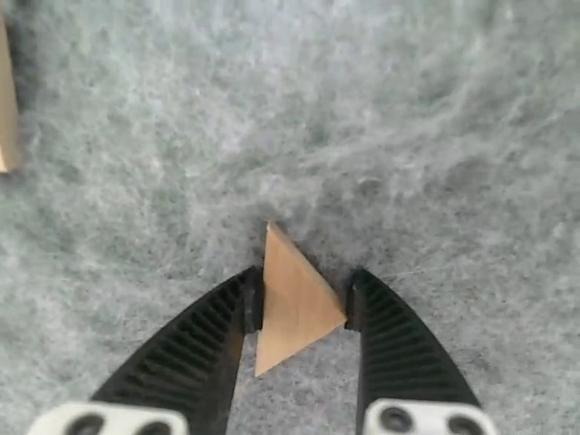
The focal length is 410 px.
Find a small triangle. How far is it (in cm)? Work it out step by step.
Position in the image: (290, 309)
Edge pixels: (264, 299), (341, 305)
Size in pixels = sqrt((341 - 264)**2 + (305 - 299)**2) = 77 px
Real size ~ 2.1 cm
Depth = focal length * real size / size in pixels = 410 * 2.1 / 77 = 11.2 cm
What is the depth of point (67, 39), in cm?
9.5
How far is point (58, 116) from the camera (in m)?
0.102
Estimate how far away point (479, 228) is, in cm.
11.3
